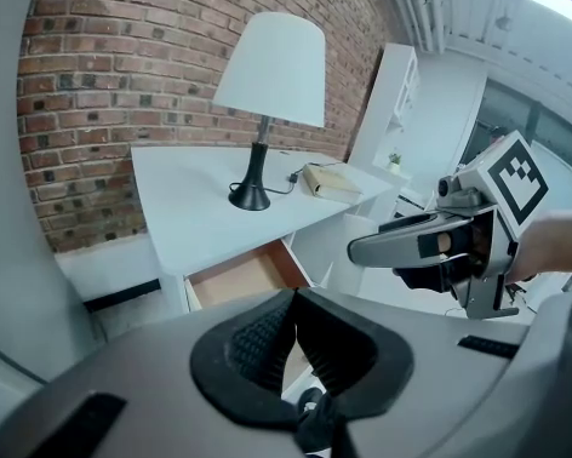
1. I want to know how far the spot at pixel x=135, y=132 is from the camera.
0.481 m
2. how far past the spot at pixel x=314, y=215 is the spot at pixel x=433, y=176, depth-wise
1.659 m
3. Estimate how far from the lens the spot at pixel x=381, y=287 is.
1.329 m
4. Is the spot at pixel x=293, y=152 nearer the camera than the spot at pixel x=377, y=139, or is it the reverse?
The spot at pixel x=293, y=152
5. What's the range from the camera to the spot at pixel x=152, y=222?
0.271 m
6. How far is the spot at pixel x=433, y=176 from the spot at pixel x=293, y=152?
2.295 m
